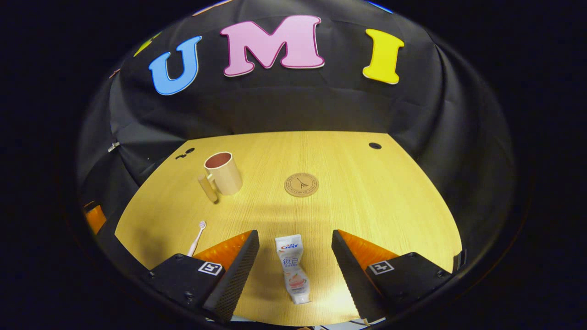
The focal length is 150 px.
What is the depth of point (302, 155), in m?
0.52
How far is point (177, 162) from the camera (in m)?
0.54
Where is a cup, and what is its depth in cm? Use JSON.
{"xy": [223, 173], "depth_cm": 32.7}
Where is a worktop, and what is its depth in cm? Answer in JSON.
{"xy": [367, 206], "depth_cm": 31.2}
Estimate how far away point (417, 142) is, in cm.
54.6
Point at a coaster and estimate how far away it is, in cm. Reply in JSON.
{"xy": [301, 185], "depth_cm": 39.1}
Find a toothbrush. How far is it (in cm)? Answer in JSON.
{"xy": [197, 236], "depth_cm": 25.1}
